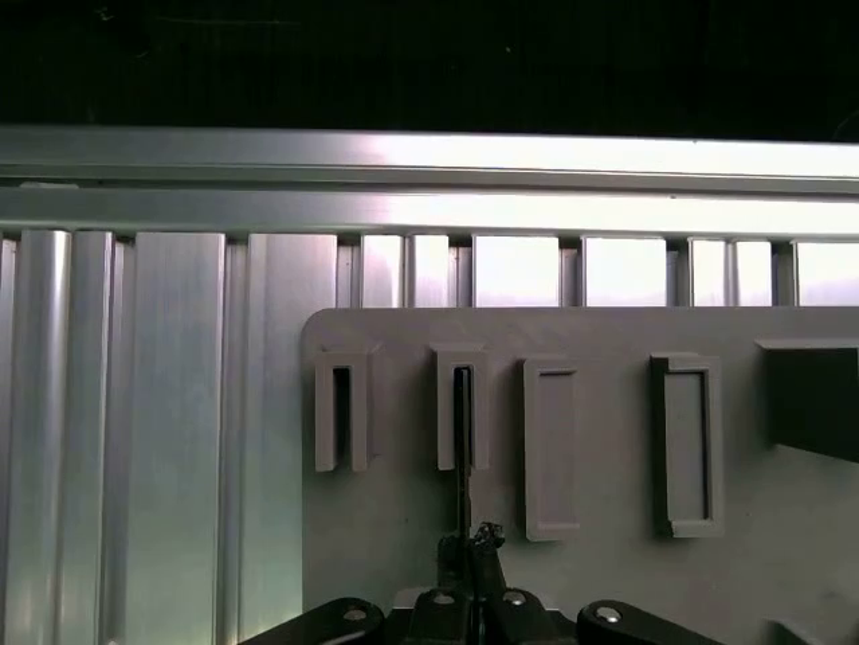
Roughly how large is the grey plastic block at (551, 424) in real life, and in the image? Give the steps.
True size ~ 5.8 cm
Opposite edges: (550, 356), (553, 539)
Apparent size = sqrt((553 - 550)**2 + (539 - 356)**2) = 183 px
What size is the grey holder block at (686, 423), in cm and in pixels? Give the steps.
True size ~ 5.9 cm
Opposite edges: (685, 353), (690, 536)
Apparent size = sqrt((690 - 685)**2 + (536 - 353)**2) = 183 px
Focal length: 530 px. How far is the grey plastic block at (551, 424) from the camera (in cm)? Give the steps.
Distance = focal length * true size / apparent size = 530 * 5.8 / 183 = 16.8 cm
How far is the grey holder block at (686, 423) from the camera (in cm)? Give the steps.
Distance = focal length * true size / apparent size = 530 * 5.9 / 183 = 17.1 cm
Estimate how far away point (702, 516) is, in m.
0.173
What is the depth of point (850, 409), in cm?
15.1
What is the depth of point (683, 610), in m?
0.182
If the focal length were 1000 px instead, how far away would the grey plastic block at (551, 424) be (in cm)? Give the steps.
Distance = focal length * true size / apparent size = 1000 * 5.8 / 183 = 31.7 cm
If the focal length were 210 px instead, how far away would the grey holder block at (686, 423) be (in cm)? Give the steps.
Distance = focal length * true size / apparent size = 210 * 5.9 / 183 = 6.8 cm
